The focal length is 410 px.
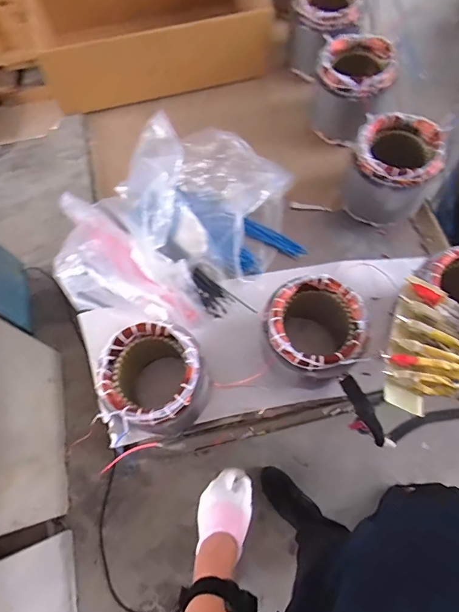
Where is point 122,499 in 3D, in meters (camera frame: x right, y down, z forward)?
(-0.384, 0.693, 1.475)

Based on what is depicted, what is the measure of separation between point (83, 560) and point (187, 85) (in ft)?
4.95

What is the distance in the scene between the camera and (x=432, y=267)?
2.029ft

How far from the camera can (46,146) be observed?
2186mm

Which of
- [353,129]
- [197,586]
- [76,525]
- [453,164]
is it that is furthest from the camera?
[76,525]

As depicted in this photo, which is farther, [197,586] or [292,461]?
[292,461]

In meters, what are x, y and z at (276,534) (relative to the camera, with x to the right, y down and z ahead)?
(0.158, 0.770, 1.398)

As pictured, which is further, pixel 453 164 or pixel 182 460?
pixel 182 460

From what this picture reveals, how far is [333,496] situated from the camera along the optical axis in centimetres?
146.4

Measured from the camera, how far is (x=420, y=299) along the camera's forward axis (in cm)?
55.4

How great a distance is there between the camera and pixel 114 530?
1.44 meters

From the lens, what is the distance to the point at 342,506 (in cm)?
146.2

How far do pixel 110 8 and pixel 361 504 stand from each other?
193.9 centimetres

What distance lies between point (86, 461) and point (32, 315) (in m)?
0.63

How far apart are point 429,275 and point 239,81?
2.094ft

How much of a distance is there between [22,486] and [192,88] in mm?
1200

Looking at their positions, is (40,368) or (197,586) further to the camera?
(40,368)

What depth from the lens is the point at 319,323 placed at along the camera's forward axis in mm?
743

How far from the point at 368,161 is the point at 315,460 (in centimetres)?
111.6

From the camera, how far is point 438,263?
0.61 meters

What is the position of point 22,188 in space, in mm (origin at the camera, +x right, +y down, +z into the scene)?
(-1157, -658, 2223)

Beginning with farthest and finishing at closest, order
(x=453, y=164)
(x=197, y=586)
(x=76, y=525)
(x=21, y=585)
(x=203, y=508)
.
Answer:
1. (x=76, y=525)
2. (x=21, y=585)
3. (x=453, y=164)
4. (x=203, y=508)
5. (x=197, y=586)

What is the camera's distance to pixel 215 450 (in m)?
1.46
